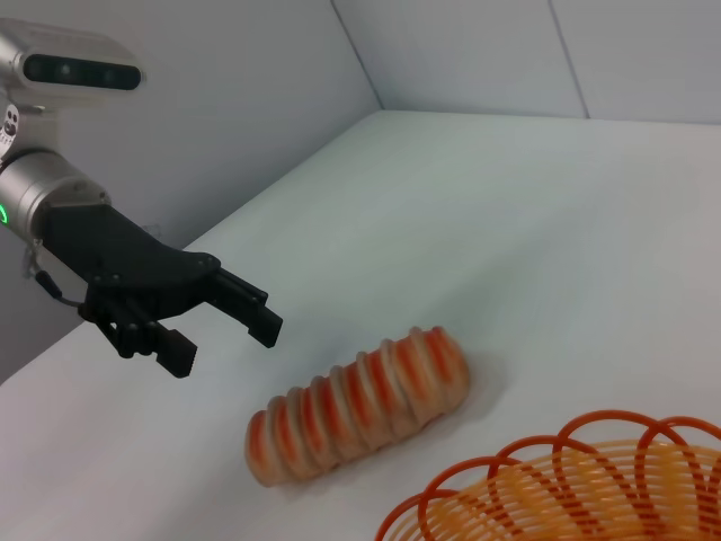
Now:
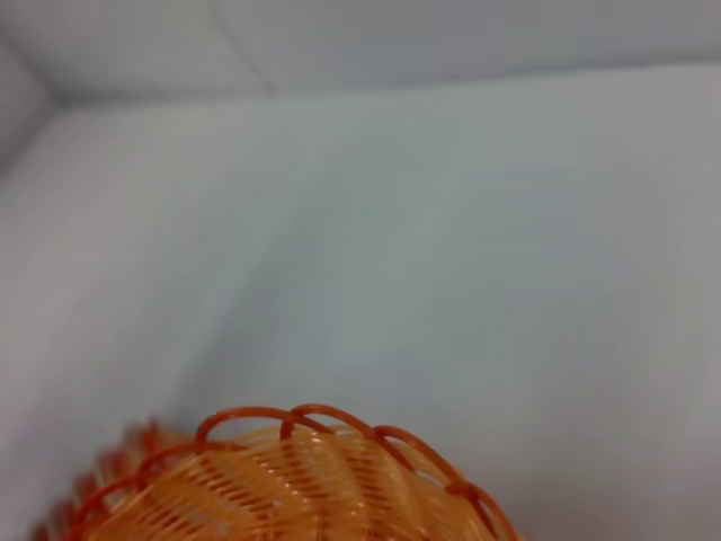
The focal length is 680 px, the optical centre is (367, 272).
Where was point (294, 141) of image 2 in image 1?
[608, 147]
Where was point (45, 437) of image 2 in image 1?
[325, 335]
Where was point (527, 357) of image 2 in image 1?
out of view
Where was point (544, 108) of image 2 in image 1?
out of view
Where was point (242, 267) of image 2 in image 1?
[533, 240]
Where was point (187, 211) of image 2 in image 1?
[486, 189]
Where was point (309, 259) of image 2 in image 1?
[605, 244]
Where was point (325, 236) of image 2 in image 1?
[626, 227]
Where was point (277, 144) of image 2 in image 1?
[589, 148]
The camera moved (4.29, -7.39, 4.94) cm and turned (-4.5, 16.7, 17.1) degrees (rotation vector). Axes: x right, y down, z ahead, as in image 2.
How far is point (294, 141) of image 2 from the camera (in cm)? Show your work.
Match in image 1: (608, 147)
Lens distortion: small
With the camera's turn undone = (608, 147) rotated by (4.5, -16.7, -17.1) degrees = (353, 64)
Shift in y = 64 - 141 = -77 px
Pixels from centre = 64 - 272 = -208 px
Depth = (focal length · move down - pixels from centre · move ahead) / shift = (680 · (-7.39) - (-208) · 4.94) / (-77) = (-5025.2 - (-1027.52)) / (-77) = -3997.68 / (-77) = 51.9 cm
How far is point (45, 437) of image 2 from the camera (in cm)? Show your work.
Match in image 1: (325, 335)
Lens distortion: small
With the camera's turn undone = (325, 335) rotated by (4.5, -16.7, -17.1) degrees = (134, 325)
Shift in y = 325 - 437 = -112 px
Pixels from centre = 325 - 272 = 53 px
Depth = (focal length · move down - pixels from centre · move ahead) / shift = (680 · (-7.39) - 53 · 4.94) / (-112) = (-5025.2 - 261.82) / (-112) = -5287.02 / (-112) = 47.2 cm
